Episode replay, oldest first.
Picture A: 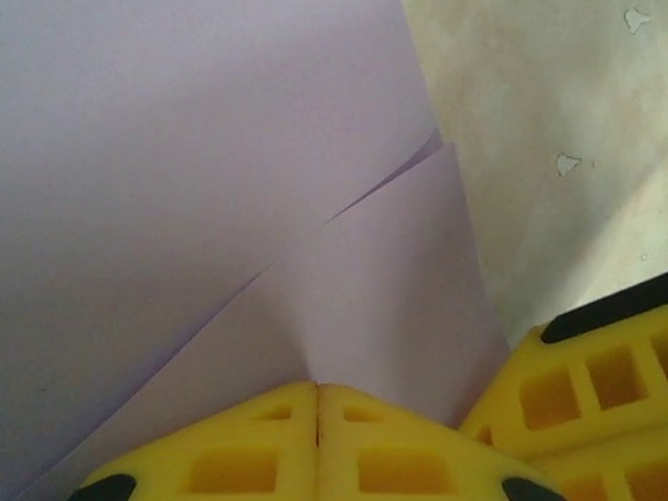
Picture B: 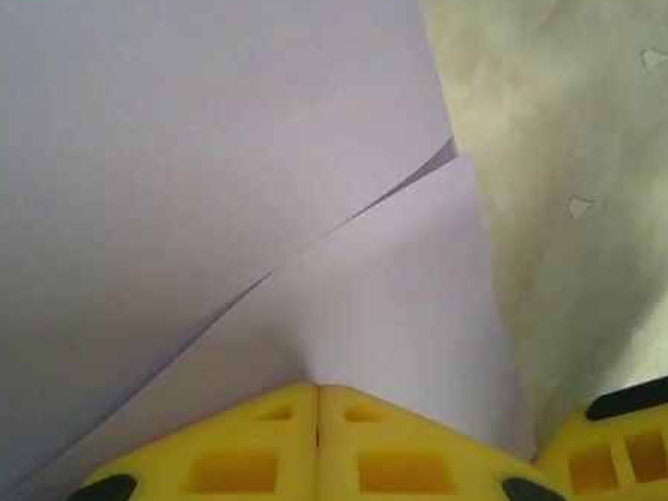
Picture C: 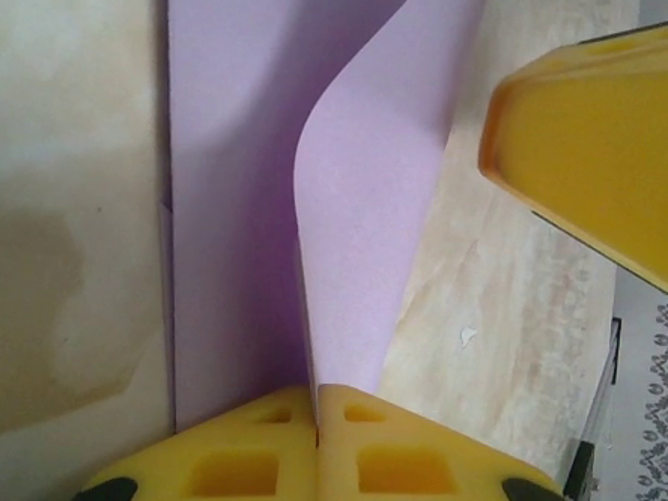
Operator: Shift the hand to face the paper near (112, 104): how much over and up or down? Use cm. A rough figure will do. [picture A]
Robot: 3 centimeters to the left, 5 centimeters up
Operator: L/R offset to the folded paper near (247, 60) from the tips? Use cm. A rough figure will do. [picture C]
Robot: 1 centimeter to the left
